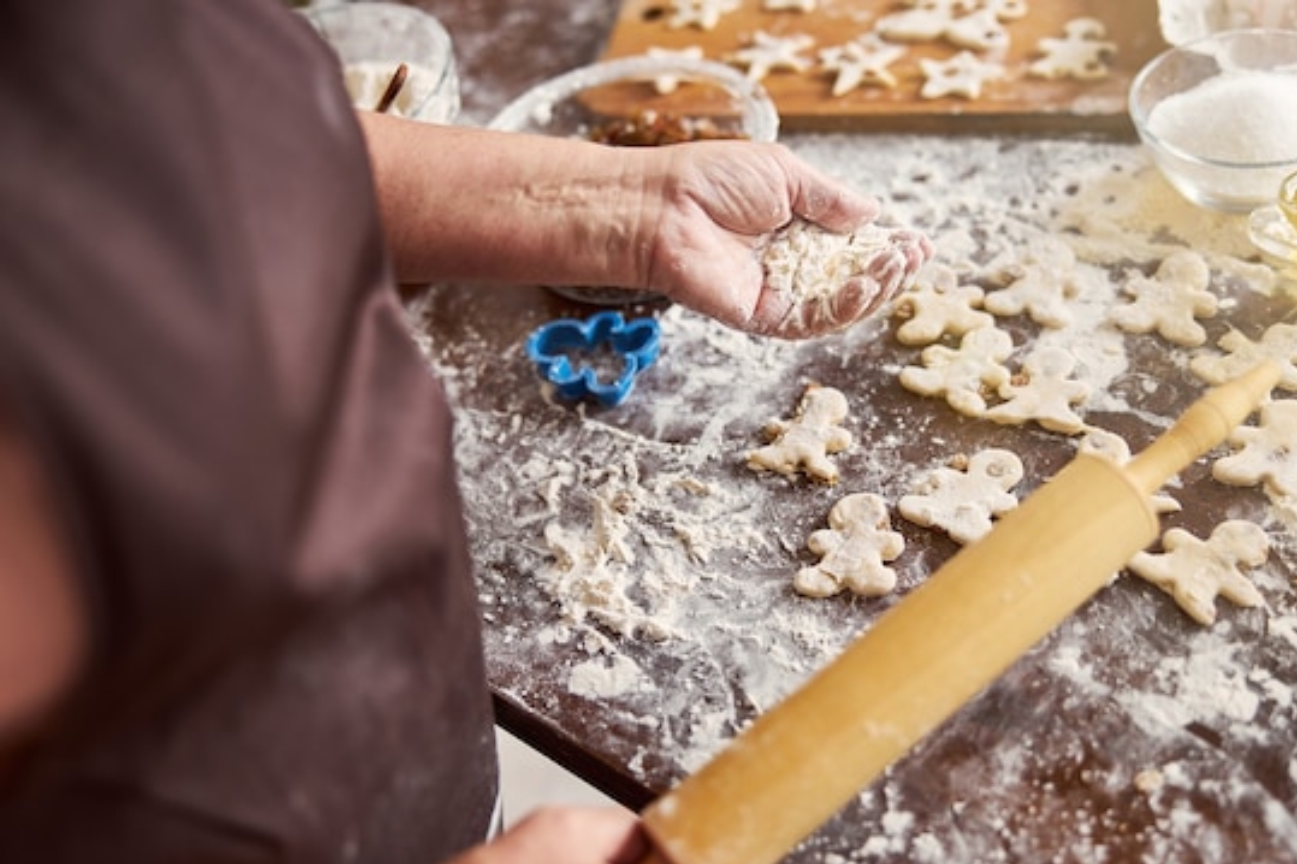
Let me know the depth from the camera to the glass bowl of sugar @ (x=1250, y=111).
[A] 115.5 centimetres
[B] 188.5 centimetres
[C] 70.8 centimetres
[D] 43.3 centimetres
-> [A]
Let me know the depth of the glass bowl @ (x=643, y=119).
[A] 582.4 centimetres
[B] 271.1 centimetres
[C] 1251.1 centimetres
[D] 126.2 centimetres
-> [D]
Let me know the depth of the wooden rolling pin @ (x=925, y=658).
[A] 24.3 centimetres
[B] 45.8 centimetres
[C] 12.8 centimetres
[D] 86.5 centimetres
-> [D]
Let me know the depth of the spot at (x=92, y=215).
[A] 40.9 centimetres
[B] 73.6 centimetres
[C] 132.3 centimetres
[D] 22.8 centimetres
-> [B]
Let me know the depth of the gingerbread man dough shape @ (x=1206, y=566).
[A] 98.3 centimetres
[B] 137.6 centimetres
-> [A]
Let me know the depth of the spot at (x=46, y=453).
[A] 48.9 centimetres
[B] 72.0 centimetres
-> [B]
